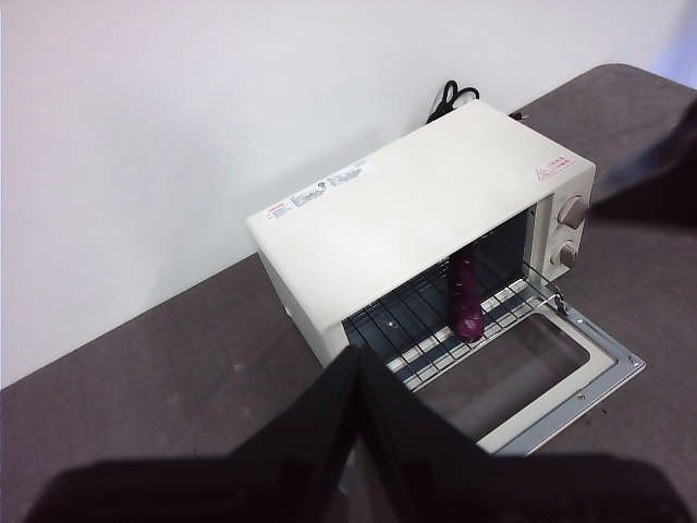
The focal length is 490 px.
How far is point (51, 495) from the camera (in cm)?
5.3
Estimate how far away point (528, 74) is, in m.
0.957
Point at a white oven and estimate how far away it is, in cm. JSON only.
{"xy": [356, 247], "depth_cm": 52.5}
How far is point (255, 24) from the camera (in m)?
0.642
